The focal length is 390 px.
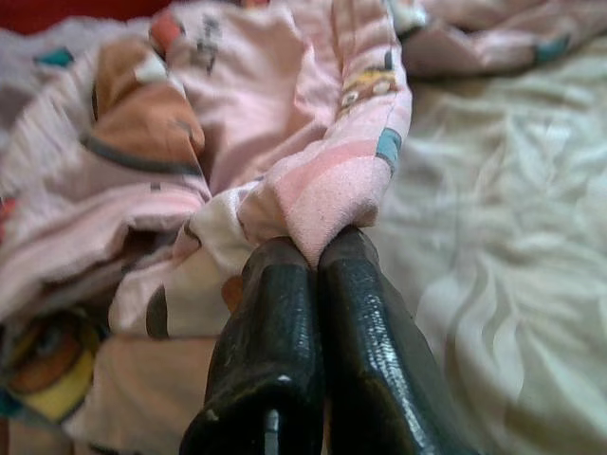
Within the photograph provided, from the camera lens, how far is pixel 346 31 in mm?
312

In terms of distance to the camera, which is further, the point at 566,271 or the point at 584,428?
the point at 566,271

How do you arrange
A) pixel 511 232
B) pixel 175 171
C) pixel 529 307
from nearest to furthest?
pixel 529 307, pixel 511 232, pixel 175 171

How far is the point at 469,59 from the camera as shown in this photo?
0.30 metres

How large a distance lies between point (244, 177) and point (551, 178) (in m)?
0.19

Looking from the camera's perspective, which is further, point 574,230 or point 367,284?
point 574,230

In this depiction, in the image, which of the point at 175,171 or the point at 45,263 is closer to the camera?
the point at 45,263

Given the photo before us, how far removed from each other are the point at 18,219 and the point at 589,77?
0.40m

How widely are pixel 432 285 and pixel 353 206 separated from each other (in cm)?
12.2

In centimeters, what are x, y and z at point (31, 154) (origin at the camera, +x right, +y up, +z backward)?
(-19.2, 4.9, -27.1)

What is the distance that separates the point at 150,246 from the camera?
19.8 centimetres

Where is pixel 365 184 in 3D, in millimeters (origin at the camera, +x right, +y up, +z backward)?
(15, 9, -89)

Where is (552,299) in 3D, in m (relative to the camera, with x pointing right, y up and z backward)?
(0.118, -0.035, -0.175)

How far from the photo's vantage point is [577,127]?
24.6 cm

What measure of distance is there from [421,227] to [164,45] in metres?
0.25

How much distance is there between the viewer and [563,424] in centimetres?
14.7

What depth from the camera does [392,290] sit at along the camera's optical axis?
67 millimetres

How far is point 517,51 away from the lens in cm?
30.4

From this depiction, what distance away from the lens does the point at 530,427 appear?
149 millimetres

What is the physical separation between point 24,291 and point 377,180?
0.587 ft

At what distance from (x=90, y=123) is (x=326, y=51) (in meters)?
0.19

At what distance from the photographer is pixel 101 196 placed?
22.4cm

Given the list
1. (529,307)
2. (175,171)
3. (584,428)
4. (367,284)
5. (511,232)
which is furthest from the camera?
(175,171)
